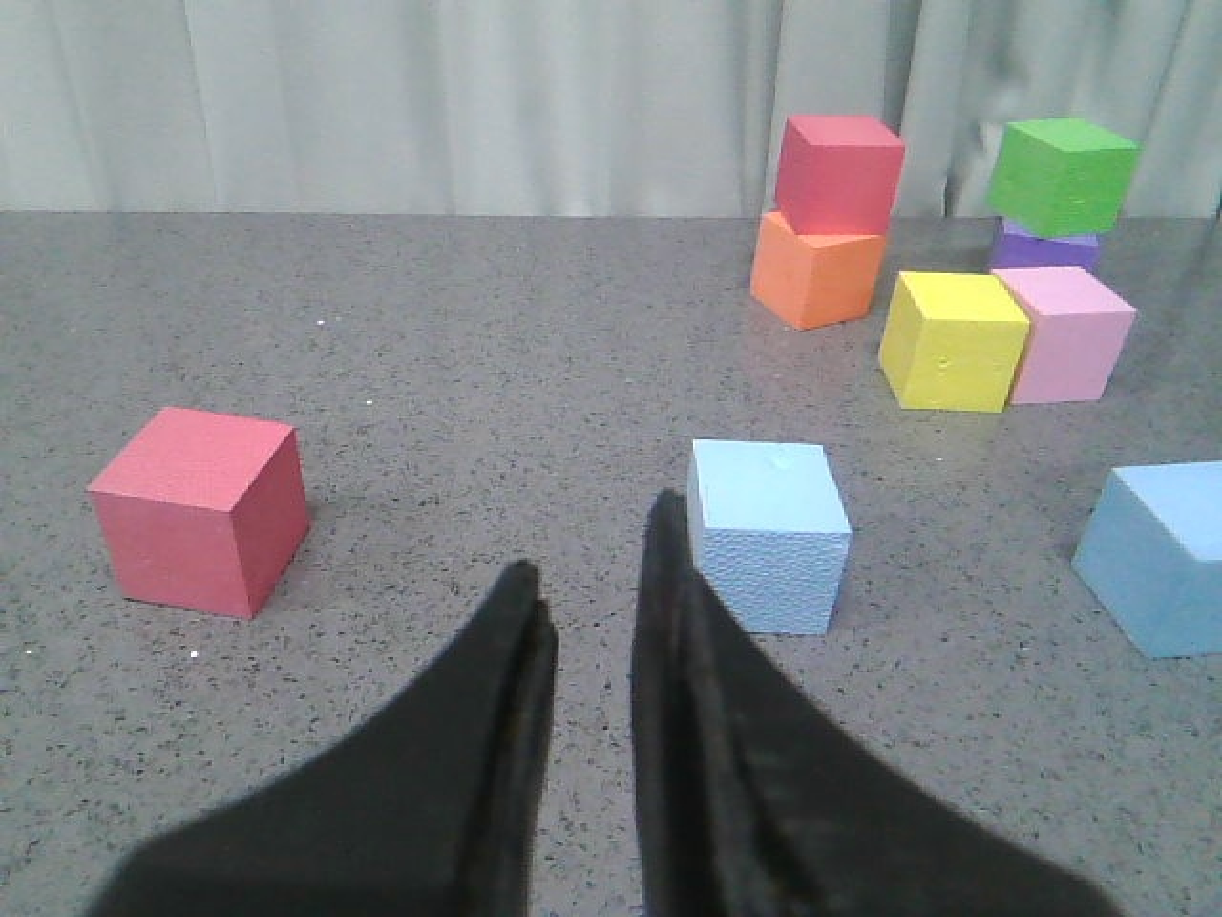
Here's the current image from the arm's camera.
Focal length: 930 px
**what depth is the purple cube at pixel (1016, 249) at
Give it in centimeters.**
Approx. 63.9 centimeters

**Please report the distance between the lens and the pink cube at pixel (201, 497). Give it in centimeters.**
Approx. 37.1 centimeters

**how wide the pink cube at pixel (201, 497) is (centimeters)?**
Approx. 9.3 centimeters

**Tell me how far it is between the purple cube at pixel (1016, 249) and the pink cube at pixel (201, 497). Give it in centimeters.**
Approx. 53.1 centimeters

